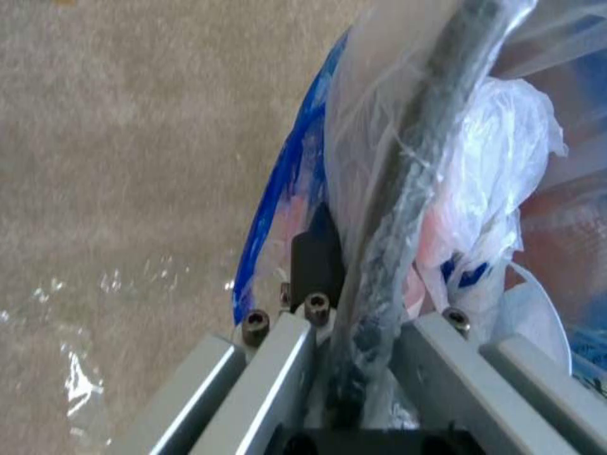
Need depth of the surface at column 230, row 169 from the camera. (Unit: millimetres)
roughly 467 mm
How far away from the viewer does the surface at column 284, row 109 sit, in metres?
roughly 0.498 m
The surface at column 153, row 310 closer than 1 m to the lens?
yes
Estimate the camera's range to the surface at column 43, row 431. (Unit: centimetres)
roughly 38.2 cm
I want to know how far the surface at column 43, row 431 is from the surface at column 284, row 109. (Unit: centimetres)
roughly 46.0 cm
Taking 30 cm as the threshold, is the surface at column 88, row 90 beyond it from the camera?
yes
